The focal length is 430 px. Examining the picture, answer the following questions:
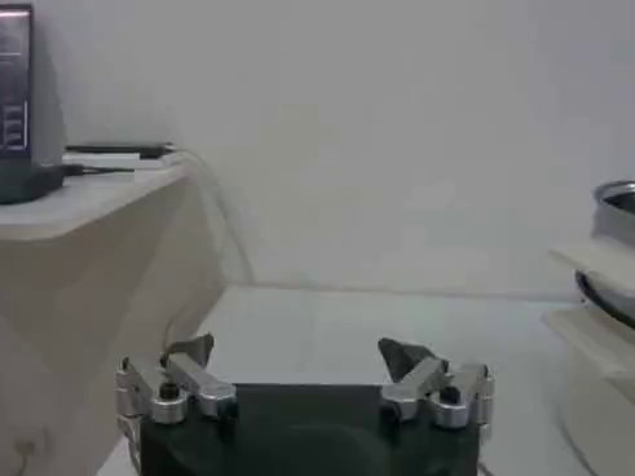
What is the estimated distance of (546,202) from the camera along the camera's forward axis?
628mm

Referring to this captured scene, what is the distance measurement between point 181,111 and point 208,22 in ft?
0.446

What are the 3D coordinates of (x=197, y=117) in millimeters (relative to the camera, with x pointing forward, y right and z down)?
(654, -189, -189)

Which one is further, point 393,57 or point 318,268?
point 318,268

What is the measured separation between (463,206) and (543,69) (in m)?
0.203

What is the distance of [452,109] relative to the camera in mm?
612

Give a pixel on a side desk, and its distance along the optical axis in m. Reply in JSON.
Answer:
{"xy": [21, 214], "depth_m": 0.383}

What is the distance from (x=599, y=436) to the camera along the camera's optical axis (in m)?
0.346

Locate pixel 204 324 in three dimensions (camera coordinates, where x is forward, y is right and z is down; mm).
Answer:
(594, -161, 122)

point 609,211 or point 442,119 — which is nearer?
point 609,211

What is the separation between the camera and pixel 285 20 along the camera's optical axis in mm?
609

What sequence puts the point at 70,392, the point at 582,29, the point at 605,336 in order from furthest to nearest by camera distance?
1. the point at 70,392
2. the point at 582,29
3. the point at 605,336

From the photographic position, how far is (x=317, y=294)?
0.677m

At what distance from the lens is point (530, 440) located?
389 millimetres

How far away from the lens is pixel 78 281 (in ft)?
2.446

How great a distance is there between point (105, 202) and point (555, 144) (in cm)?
58.0

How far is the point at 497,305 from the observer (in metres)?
0.639

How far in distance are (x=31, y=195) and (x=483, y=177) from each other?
0.575m
